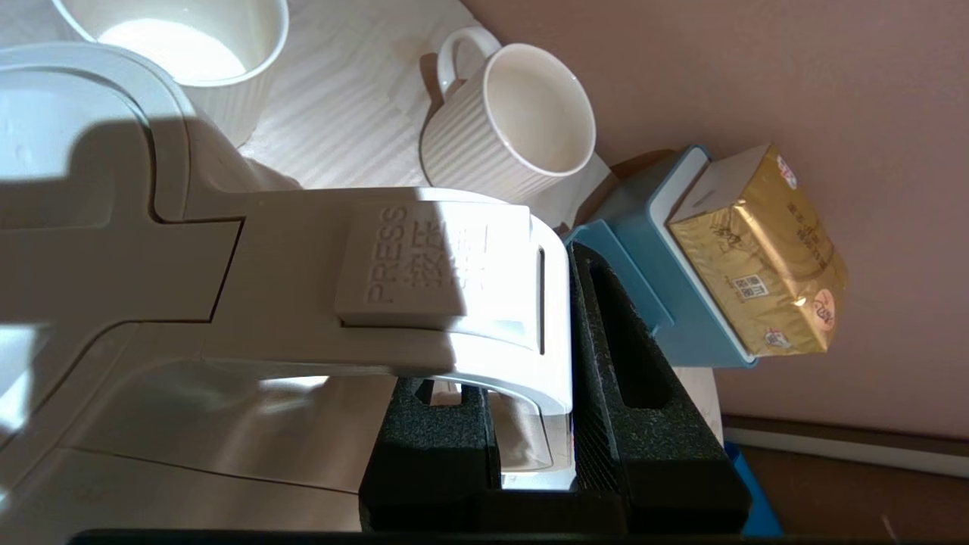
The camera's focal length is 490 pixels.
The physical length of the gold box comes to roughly 16.5 cm.
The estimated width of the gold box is 9.7 cm.
